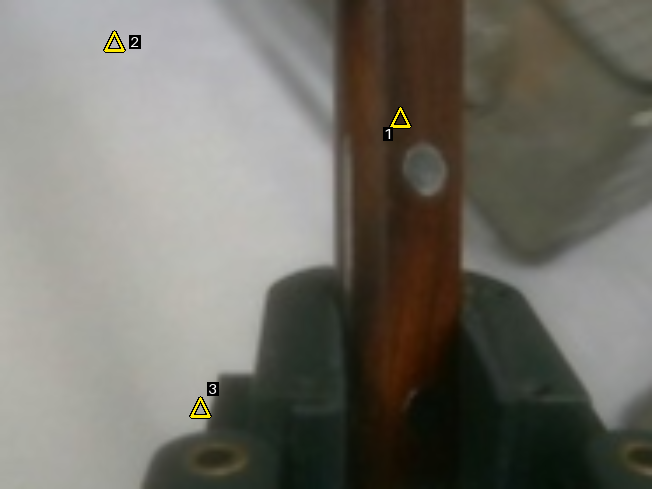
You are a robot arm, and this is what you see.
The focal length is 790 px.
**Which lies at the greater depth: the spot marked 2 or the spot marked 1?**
The spot marked 2

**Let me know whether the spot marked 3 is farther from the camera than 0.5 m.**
Nope

